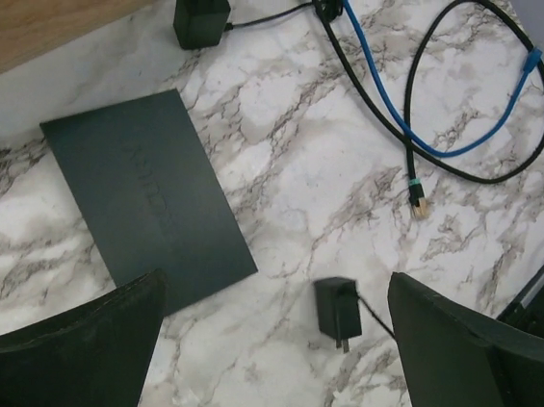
If the small black adapter block at (199, 21) were nudged slightly to the left in the image, would the gap between it and the plug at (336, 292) in the photo shrink?
no
If the camera were pointing due north, would the small black adapter block at (199, 21) be west or east of the plug?
west
If rows were numbered upward starting from the bottom edge, which of the small black adapter block at (199, 21) or the plug would be in a higher-numbered row?
the small black adapter block
